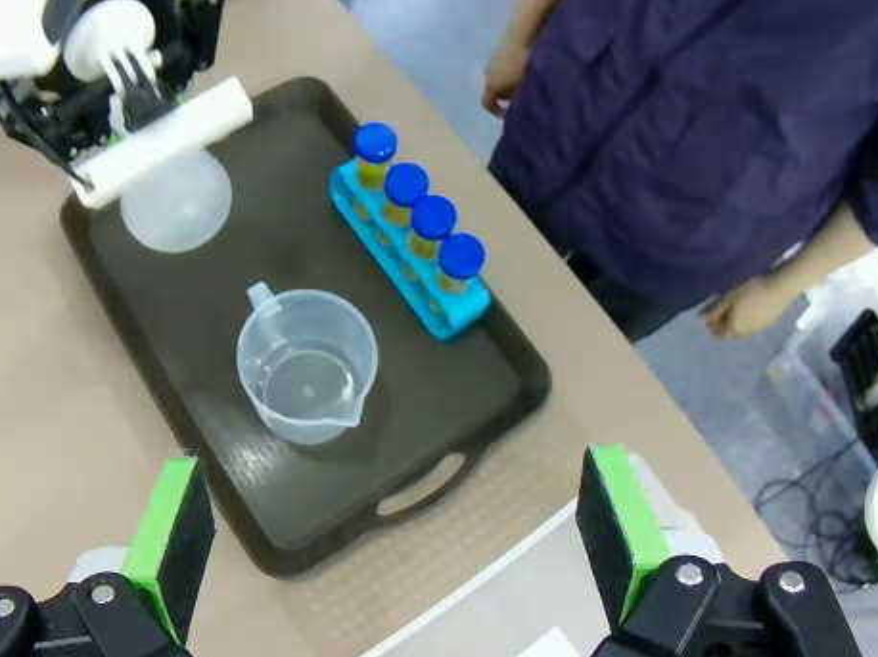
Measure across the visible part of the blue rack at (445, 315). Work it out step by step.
Physical size ≈ 17.5 cm
Opposite edges: (339, 166), (470, 324)
Size in the image = √((470 − 339)² + (324 − 166)²) = 205 px
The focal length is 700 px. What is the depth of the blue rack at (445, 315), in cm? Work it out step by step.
Depth = focal length × physical size ÷ size in the image = 700 × 17.5 ÷ 205 = 59.8 cm
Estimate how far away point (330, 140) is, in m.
0.67
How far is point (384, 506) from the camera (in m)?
0.54
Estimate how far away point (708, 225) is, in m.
0.60
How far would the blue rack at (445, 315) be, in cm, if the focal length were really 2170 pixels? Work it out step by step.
Depth = focal length × physical size ÷ size in the image = 2170 × 17.5 ÷ 205 = 185.2 cm
